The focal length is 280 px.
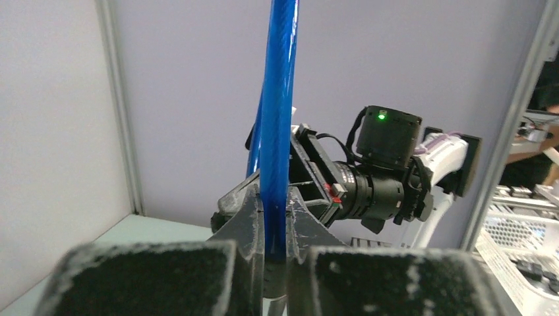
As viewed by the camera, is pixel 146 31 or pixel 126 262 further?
pixel 146 31

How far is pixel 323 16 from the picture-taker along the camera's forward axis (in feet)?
2.13

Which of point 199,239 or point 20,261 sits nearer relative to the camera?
point 20,261

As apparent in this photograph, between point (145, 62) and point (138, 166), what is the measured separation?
13.24 inches

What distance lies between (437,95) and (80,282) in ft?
2.49

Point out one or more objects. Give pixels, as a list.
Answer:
- blue cable (279, 99)

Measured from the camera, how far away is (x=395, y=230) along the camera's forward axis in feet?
2.70

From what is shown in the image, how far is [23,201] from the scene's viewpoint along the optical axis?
611mm

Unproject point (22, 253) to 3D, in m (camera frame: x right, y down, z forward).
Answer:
(-0.573, 0.212, 0.623)

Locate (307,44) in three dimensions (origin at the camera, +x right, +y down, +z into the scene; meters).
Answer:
(0.062, -0.274, 0.680)

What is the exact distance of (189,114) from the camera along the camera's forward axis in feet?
2.69

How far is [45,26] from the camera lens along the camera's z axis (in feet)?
2.02

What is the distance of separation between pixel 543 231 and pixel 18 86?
137.8 cm

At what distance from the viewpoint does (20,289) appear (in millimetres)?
625

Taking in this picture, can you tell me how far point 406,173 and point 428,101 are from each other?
44.6 centimetres

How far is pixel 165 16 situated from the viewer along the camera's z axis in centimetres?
72.7

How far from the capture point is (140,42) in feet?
2.52

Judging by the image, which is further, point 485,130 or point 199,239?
point 199,239
